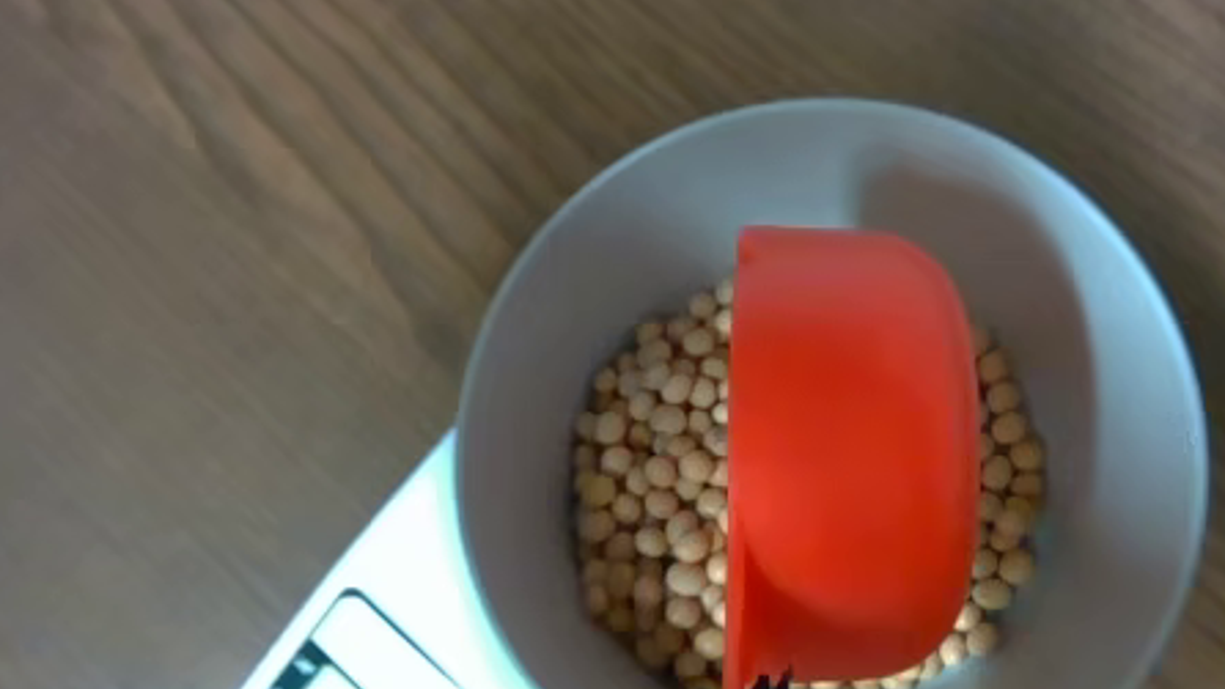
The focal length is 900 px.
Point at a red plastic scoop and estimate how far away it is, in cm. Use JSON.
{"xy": [852, 393], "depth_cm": 11.2}
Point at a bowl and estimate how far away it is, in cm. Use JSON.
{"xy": [806, 163], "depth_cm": 16.0}
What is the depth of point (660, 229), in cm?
16.9
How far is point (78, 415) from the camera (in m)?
0.252
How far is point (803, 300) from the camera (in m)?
0.117
